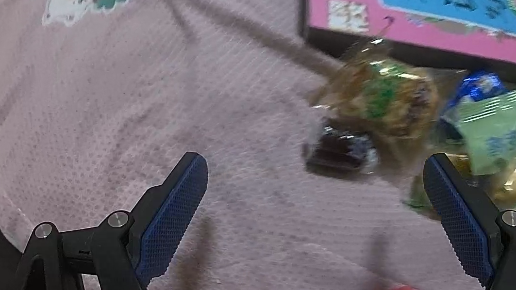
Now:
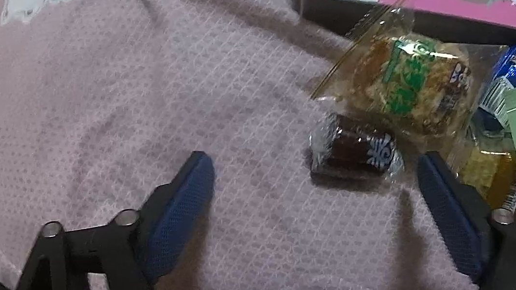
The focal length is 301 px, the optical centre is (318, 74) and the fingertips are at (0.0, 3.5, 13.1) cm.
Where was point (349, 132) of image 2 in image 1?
[335, 131]
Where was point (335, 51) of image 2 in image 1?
[330, 70]
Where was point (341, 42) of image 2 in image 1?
[335, 64]
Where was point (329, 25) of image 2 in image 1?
[326, 49]
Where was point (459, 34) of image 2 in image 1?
[431, 60]
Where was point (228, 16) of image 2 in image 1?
[248, 38]
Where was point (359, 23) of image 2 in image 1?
[348, 50]
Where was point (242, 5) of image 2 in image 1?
[260, 30]
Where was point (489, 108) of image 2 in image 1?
[451, 120]
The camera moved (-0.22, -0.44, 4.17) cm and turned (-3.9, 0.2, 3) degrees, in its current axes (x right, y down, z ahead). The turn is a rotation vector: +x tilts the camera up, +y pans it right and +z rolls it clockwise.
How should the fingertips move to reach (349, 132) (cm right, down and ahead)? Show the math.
Match in image 1: (335, 131)
Lens distortion: small
With the camera's turn undone = (335, 131) rotated by (3.9, -0.2, -3) degrees = (336, 109)
Disparity in y = 109 − 132 = -23 px
Pixels from centre = 109 − 74 = 35 px
Depth = (focal length × move down − pixels from centre × move ahead) / disparity = (301 × (-0.44) − 35 × 4.17) / (-23) = (-132.44 − 145.95) / (-23) = -278.39 / (-23) = 12.1 cm
Right of the camera = (x − centre x) × depth / focal length = (349 − 318) × 12.1 / 301 = 1.2 cm
Down from the camera = (y − centre y) × depth / focal length = (132 − 74) × 12.1 / 301 = 2.3 cm
Offset = (right, down, depth) − fingertips = (1.2, 2.3, 12.1) − (0.0, 3.5, 13.1) = (1.2, -1.2, -1.0) cm
Is that point where the fingertips would close? maybe
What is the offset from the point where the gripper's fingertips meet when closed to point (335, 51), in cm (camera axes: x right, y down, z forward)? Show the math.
Match in image 1: (330, 70)
Lens distortion: small
With the camera's turn undone = (330, 70) rotated by (3.9, -0.2, -3) degrees = (328, 49)
Disparity in x = 328 − 335 = -7 px, too small to triangulate
Depth ≈ 14.5 cm
Right of the camera = (x − centre x) × depth / focal length = (335 − 318) × 14.5 / 301 = 0.8 cm
Down from the camera = (y − centre y) × depth / focal length = (51 − 74) × 14.5 / 301 = -1.1 cm
Offset = (right, down, depth) − fingertips = (0.8, -1.1, 14.5) − (0.0, 3.5, 13.1) = (0.8, -4.6, 1.4) cm
Is that point where the fingertips would close? no
